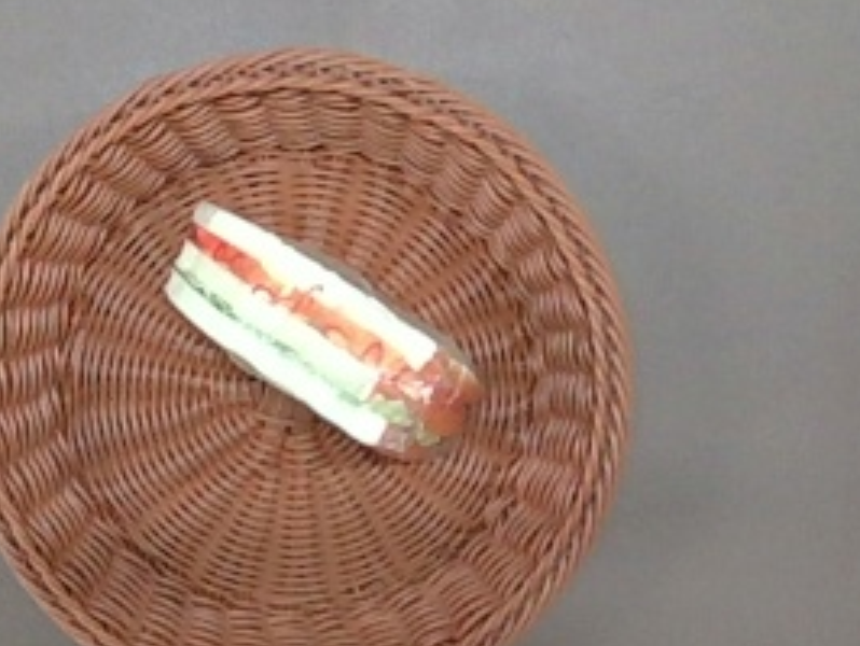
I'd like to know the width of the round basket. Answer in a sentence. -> I'd estimate 0.293 meters.
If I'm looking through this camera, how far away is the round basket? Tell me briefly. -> 0.594 meters, roughly.
